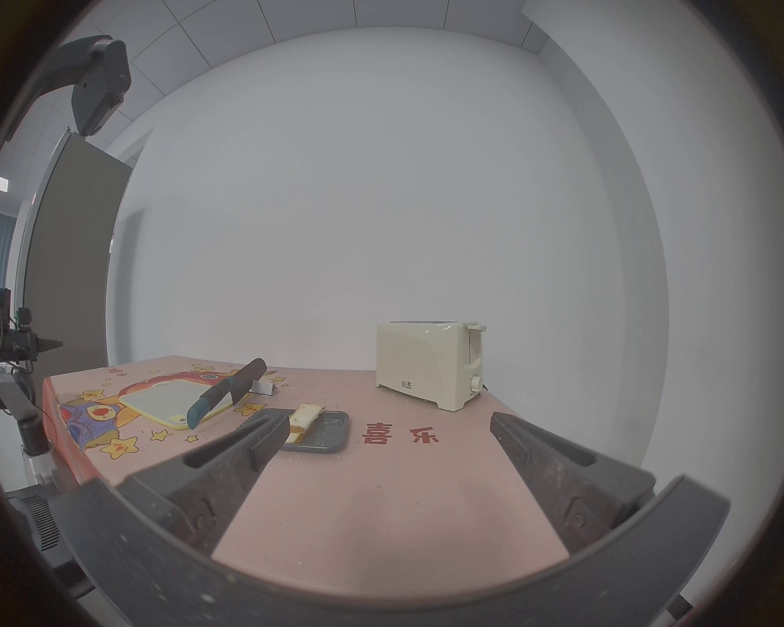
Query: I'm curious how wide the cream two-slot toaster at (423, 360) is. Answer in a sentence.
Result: The true width of the cream two-slot toaster at (423, 360) is 6.0 in.
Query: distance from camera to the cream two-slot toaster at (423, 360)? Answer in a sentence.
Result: In camera coordinates, the cream two-slot toaster at (423, 360) has a depth of 15.7 in.
